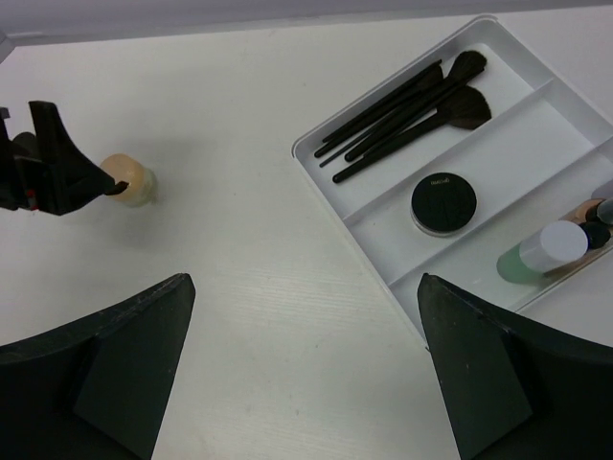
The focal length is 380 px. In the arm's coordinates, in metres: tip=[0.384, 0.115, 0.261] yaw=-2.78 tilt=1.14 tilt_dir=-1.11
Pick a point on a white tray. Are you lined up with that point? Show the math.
White tray: at (383, 260)
Where the gripper would land, going straight down: (358, 314)
Offset right in the picture ≈ 0.028 m
Offset up in the picture ≈ 0.056 m
Picture right, in the arm's axes = (cos(yaw), sin(yaw)) = (cos(-2.78), sin(-2.78)) = (-0.935, -0.354)
Picture up, in the arm's axes = (-sin(yaw), cos(yaw)) = (0.354, -0.935)
Move = offset right * picture right + offset up * picture up = 0.028 * (-0.935, -0.354) + 0.056 * (0.354, -0.935) = (-0.006, -0.062) m
New position = tip + move = (0.384, 0.115) + (-0.006, -0.062) = (0.378, 0.053) m
Distance to move = sqrt((-0.006)^2 + (-0.062)^2) = 0.062 m
Lined up (within 0.02 m)? 0.062 >= 0.02, so no
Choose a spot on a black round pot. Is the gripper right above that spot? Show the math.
Black round pot: at (442, 203)
Where the gripper would land, going straight down: (358, 314)
Offset right in the picture ≈ 0.090 m
Offset up in the picture ≈ 0.105 m
Picture right, in the arm's axes = (cos(yaw), sin(yaw)) = (cos(-2.78), sin(-2.78)) = (-0.935, -0.354)
Picture up, in the arm's axes = (-sin(yaw), cos(yaw)) = (0.354, -0.935)
Move = offset right * picture right + offset up * picture up = 0.090 * (-0.935, -0.354) + 0.105 * (0.354, -0.935) = (-0.047, -0.130) m
New position = tip + move = (0.384, 0.115) + (-0.047, -0.130) = (0.337, -0.015) m
Distance to move = sqrt((-0.047)^2 + (-0.130)^2) = 0.138 m
Lined up (within 0.02 m)? 0.138 >= 0.02, so no
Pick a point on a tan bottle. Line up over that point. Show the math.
Tan bottle: at (583, 210)
Where the gripper would land, going straight down: (358, 314)
Offset right in the picture ≈ 0.201 m
Offset up in the picture ≈ 0.081 m
Picture right, in the arm's axes = (cos(yaw), sin(yaw)) = (cos(-2.78), sin(-2.78)) = (-0.935, -0.354)
Picture up, in the arm's axes = (-sin(yaw), cos(yaw)) = (0.354, -0.935)
Move = offset right * picture right + offset up * picture up = 0.201 * (-0.935, -0.354) + 0.081 * (0.354, -0.935) = (-0.159, -0.147) m
New position = tip + move = (0.384, 0.115) + (-0.159, -0.147) = (0.225, -0.032) m
Distance to move = sqrt((-0.159)^2 + (-0.147)^2) = 0.217 m
Lined up to begin with (within 0.02 m)? 0.217 >= 0.02, so no
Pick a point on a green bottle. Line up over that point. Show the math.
Green bottle: at (535, 255)
Where the gripper would land, going straight down: (358, 314)
Offset right in the picture ≈ 0.141 m
Offset up in the picture ≈ 0.036 m
Picture right, in the arm's axes = (cos(yaw), sin(yaw)) = (cos(-2.78), sin(-2.78)) = (-0.935, -0.354)
Picture up, in the arm's axes = (-sin(yaw), cos(yaw)) = (0.354, -0.935)
Move = offset right * picture right + offset up * picture up = 0.141 * (-0.935, -0.354) + 0.036 * (0.354, -0.935) = (-0.119, -0.084) m
New position = tip + move = (0.384, 0.115) + (-0.119, -0.084) = (0.265, 0.031) m
Distance to move = sqrt((-0.119)^2 + (-0.084)^2) = 0.146 m
Lined up to begin with (within 0.02 m)? 0.146 >= 0.02, so no
